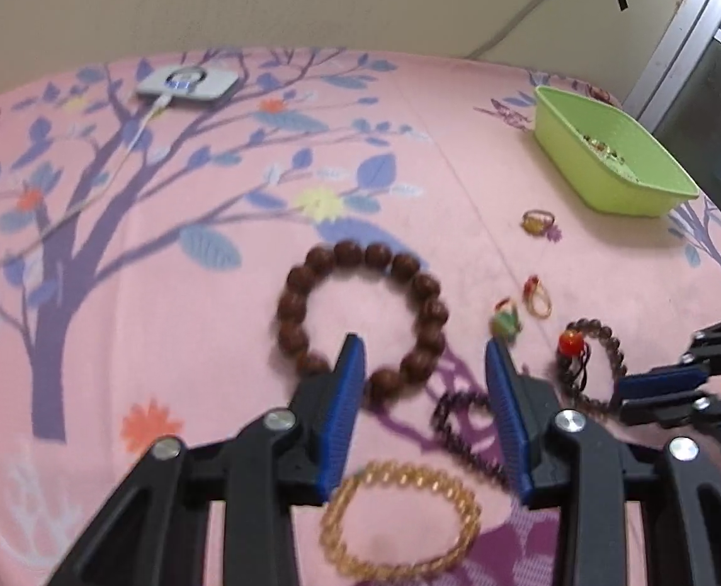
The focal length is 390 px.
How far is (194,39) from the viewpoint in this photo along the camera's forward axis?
1.104ft

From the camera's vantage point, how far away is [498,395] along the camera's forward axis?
9.7 centimetres

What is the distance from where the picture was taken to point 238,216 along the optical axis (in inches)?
9.03

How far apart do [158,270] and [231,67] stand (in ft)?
0.893

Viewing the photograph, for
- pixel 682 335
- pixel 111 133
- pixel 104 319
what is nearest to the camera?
pixel 104 319

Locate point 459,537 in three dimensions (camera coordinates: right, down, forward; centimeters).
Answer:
(4.0, 11.2, 14.7)

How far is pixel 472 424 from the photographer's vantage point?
0.179 meters

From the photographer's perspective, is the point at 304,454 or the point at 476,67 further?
the point at 476,67

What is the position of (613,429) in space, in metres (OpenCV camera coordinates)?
(0.143, 0.085, 0.183)

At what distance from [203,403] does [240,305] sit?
0.055 metres

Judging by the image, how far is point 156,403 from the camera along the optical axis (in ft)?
0.521

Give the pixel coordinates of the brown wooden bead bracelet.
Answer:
(298, 281)

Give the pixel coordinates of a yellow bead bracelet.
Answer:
[405,473]

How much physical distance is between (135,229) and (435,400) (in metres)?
0.200

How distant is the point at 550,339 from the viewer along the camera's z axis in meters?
0.215

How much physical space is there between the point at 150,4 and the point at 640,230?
56.2 centimetres

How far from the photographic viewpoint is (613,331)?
0.226 m

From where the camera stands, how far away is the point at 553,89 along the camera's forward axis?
34.1 centimetres

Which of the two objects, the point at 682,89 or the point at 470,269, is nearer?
the point at 470,269
